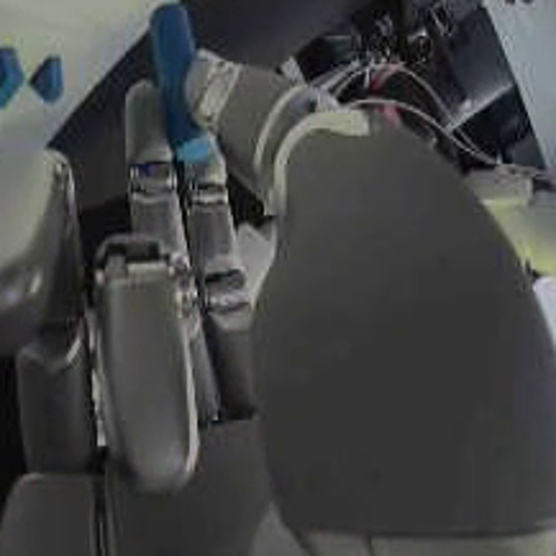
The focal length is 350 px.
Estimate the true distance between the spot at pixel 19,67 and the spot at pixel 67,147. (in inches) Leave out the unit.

7.1

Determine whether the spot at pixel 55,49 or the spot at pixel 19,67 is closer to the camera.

spot at pixel 19,67

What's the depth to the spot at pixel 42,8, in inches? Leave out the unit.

5.1

